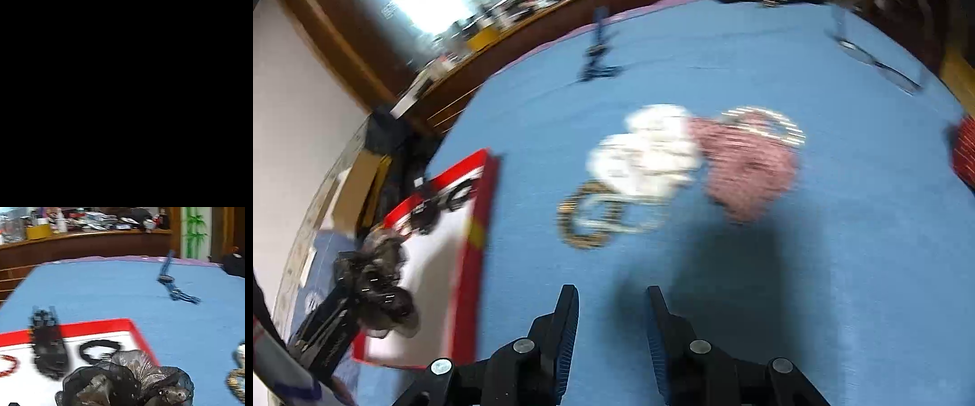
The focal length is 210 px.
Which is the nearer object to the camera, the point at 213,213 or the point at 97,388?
the point at 97,388

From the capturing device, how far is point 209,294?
494mm

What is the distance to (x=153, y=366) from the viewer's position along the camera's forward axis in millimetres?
126

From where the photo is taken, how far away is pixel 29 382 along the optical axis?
222 millimetres

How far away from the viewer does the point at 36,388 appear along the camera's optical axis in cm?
21.5

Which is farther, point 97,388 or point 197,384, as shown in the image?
point 197,384

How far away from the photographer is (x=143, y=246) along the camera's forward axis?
861 millimetres

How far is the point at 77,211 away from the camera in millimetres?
939

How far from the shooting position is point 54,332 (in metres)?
0.263

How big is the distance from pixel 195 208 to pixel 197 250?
0.221 m

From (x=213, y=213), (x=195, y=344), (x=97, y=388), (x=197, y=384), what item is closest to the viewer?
(x=97, y=388)

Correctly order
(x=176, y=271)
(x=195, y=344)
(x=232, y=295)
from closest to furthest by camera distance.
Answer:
(x=195, y=344) < (x=232, y=295) < (x=176, y=271)

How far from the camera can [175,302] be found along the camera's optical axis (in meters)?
0.440

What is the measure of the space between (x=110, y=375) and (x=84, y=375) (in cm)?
1.3

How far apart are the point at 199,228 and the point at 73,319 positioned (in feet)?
2.922

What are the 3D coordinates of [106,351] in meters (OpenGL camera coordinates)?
(-0.021, -0.060, -0.279)

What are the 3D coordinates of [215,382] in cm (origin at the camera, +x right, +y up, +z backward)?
(12.6, -8.8, -24.6)

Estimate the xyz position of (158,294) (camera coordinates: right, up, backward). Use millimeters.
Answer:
(81, 28, -469)

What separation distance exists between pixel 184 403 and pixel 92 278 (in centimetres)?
47.4

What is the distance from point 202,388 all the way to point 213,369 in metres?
0.042

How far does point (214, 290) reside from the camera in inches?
20.18

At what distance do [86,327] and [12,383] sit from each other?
0.130 m

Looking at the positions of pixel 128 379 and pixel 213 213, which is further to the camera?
pixel 213 213
